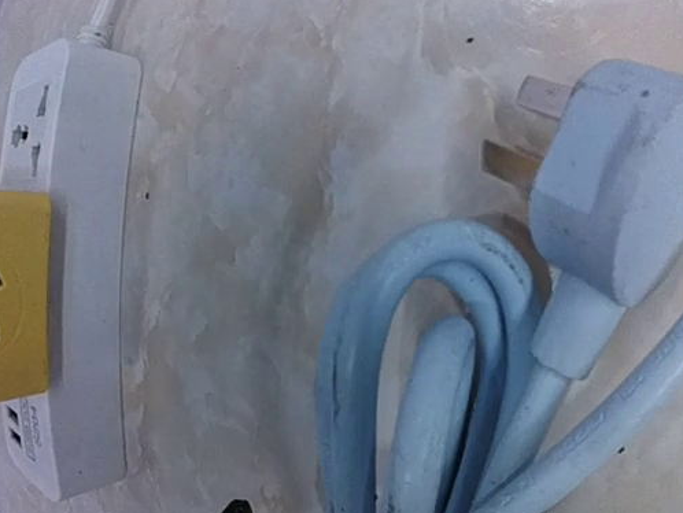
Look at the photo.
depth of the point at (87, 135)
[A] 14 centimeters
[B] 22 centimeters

[A] 14 centimeters

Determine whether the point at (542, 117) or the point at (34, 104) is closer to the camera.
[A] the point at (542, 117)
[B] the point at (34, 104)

[A] the point at (542, 117)

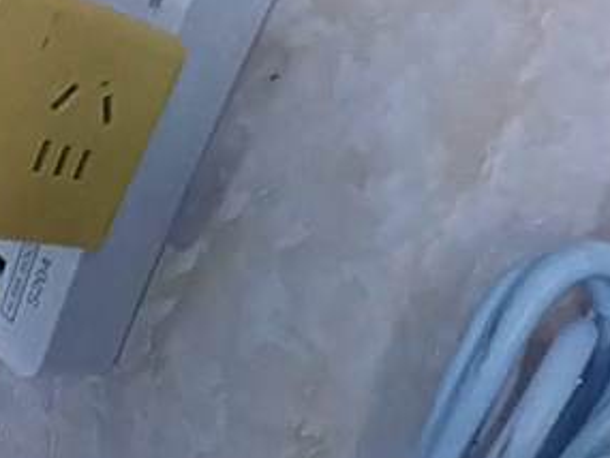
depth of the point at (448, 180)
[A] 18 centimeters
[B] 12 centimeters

[A] 18 centimeters

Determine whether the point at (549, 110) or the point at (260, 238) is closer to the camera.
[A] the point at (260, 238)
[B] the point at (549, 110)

[B] the point at (549, 110)

